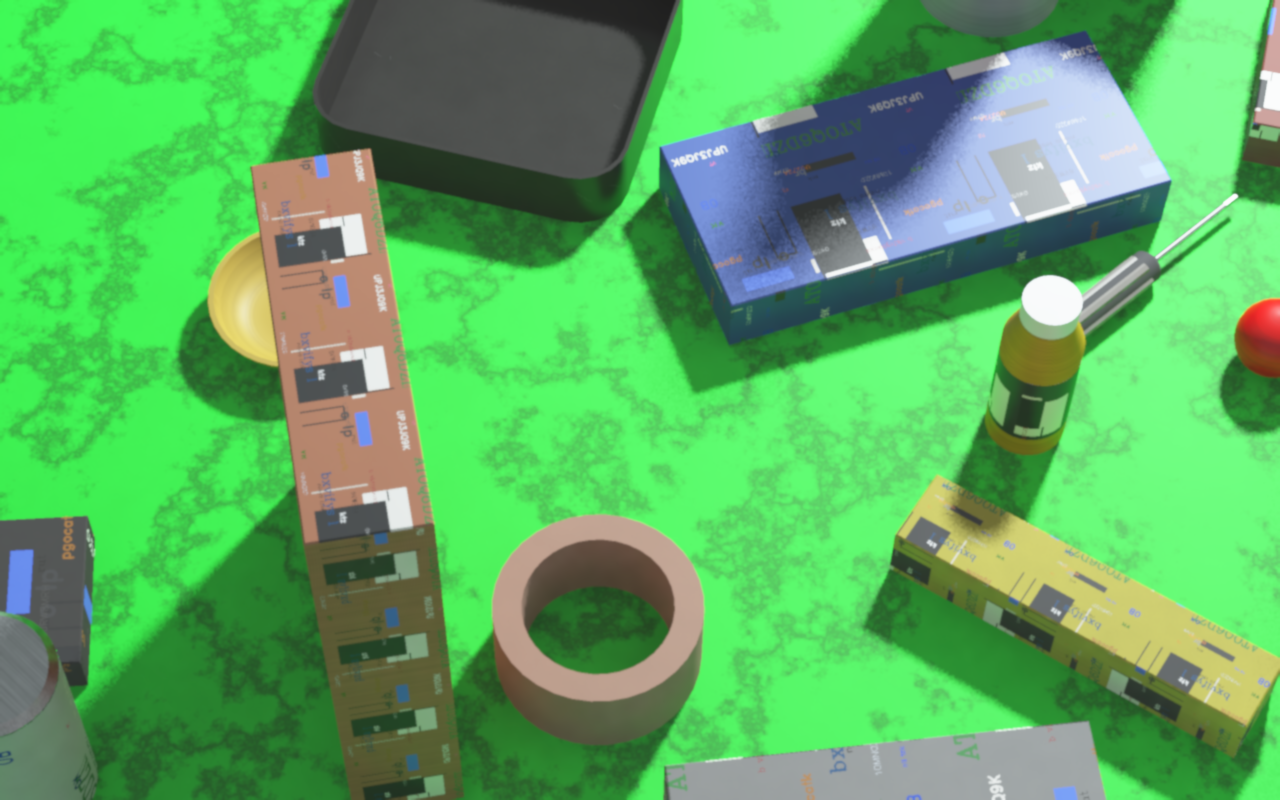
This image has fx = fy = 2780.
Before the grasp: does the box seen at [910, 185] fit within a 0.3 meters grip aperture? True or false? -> true
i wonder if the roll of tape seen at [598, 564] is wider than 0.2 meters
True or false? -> false
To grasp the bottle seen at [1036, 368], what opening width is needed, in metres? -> 0.04 meters
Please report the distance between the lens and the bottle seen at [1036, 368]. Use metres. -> 1.41 meters
